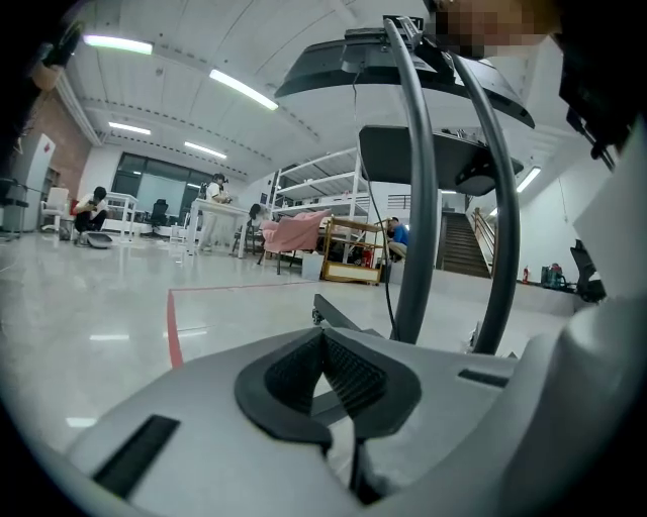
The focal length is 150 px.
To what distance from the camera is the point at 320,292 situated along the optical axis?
1.135 metres

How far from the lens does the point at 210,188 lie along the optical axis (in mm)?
2266

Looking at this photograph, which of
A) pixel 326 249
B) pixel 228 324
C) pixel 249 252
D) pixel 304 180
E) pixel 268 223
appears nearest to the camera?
pixel 228 324

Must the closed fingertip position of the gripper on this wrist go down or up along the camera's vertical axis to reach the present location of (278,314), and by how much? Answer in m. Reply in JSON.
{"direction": "down", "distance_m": 0.205}

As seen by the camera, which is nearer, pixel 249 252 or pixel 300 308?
pixel 300 308

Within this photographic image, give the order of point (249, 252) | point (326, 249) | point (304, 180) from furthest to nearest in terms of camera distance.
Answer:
point (249, 252) > point (304, 180) > point (326, 249)

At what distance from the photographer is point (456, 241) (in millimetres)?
3081

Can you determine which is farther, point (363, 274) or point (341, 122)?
point (341, 122)

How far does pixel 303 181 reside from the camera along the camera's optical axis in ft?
9.827

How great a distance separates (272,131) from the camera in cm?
273.1

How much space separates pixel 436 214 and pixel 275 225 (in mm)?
1877

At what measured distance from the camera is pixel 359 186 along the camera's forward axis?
223.1cm

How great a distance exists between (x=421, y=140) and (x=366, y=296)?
3.706 feet

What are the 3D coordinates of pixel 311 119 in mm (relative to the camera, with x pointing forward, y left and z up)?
(2352, 151, 2629)

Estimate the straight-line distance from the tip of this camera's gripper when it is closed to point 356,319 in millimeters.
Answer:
682

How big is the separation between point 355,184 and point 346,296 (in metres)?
1.495

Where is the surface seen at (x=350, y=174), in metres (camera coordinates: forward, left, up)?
(1.954, -0.422, 1.147)

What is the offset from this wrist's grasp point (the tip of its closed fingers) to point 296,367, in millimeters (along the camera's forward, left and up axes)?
(-32, 21, -11)

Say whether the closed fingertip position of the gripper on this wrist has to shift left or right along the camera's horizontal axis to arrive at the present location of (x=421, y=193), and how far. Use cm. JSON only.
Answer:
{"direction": "right", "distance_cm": 16.3}

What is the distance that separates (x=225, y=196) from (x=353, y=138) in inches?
109.53

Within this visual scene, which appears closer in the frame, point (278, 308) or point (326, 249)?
point (278, 308)

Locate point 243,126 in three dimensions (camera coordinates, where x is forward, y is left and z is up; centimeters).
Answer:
(253.7, 167.2, 284.6)

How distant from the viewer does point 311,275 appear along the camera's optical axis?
61.08 inches

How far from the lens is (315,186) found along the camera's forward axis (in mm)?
2442

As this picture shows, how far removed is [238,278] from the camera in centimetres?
113.0

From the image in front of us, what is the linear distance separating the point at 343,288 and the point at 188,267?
1.421 meters

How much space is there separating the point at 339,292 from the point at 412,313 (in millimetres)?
992
